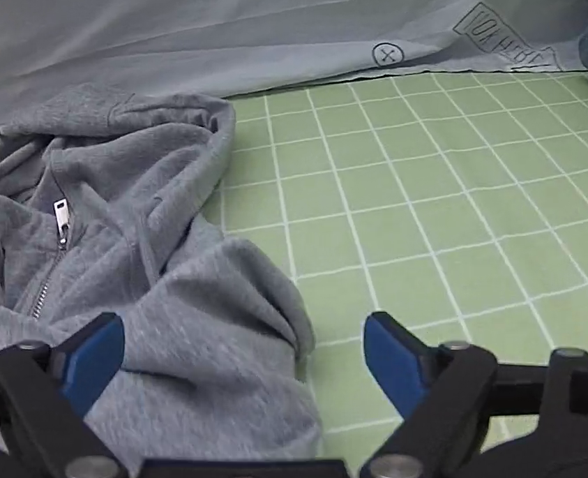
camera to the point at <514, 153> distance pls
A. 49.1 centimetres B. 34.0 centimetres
B
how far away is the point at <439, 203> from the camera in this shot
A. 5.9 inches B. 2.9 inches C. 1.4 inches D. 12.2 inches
D
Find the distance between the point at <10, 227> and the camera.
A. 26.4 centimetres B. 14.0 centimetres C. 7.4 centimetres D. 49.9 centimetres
A
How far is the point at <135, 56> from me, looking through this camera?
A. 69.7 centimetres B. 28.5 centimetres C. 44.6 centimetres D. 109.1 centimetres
C
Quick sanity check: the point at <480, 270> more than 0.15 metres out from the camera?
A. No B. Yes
B
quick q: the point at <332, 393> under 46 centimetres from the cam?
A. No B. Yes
B
